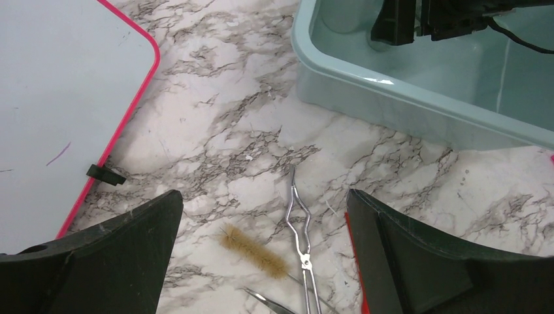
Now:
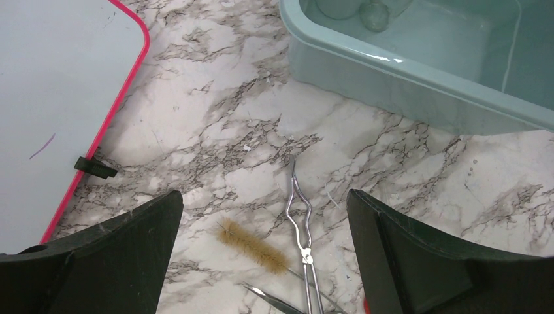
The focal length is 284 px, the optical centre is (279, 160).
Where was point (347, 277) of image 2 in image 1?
[345, 282]
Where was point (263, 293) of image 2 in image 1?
[263, 298]
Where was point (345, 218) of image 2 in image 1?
[343, 225]
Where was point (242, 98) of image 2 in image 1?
[244, 110]
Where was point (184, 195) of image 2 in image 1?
[188, 201]
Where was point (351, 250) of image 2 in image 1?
[349, 257]
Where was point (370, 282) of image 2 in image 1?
on the gripper
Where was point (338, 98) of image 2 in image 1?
[335, 112]
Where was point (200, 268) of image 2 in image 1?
[203, 273]
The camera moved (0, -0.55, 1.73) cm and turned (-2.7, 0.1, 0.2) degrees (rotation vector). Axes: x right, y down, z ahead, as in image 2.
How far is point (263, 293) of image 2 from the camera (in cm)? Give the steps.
In image 1: (263, 298)
Lens distortion: small
With the camera's turn undone = (263, 298) rotated by (2.7, -0.1, -0.2) degrees = (263, 282)
Shift in y = 282 - 293 = -11 px
Pixels from centre = 282 - 160 = 122 px
Depth = (focal length · move down - pixels from centre · move ahead) / shift = (284 · (-0.55) - 122 · 1.73) / (-11) = (-156.2 - 211.06) / (-11) = -367.26 / (-11) = 33.4 cm
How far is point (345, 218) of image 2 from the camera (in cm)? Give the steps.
In image 1: (343, 225)
Lens distortion: small
With the camera's turn undone = (343, 225) rotated by (2.7, -0.1, -0.2) degrees = (342, 211)
Shift in y = 211 - 218 = -7 px, too small to triangulate
Estimated depth ≈ 34.4 cm
